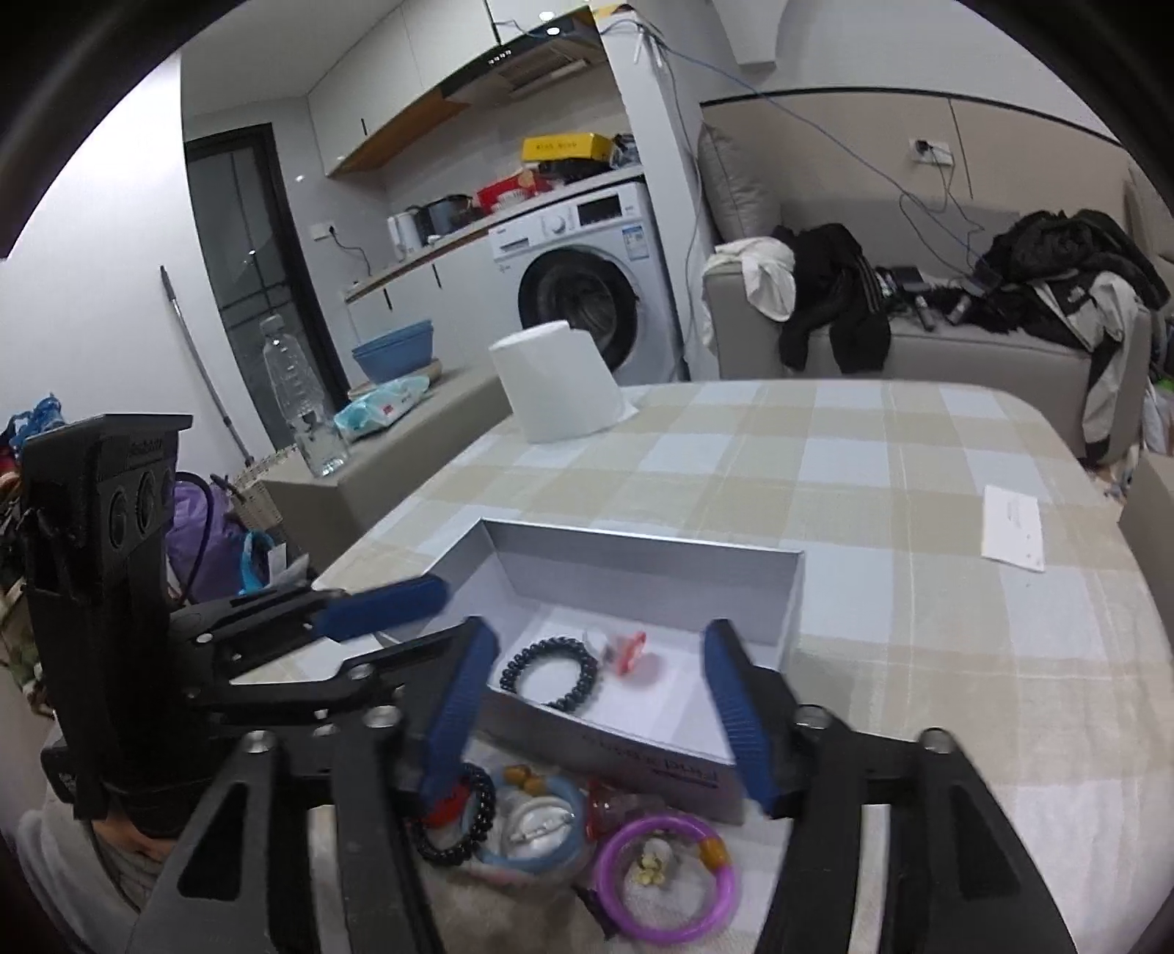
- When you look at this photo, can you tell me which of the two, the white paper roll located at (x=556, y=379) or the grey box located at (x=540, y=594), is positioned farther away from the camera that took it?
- The white paper roll is more distant.
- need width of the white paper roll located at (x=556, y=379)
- About 11.6 centimetres across.
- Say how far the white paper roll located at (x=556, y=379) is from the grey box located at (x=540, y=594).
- Estimated: 27.4 centimetres.
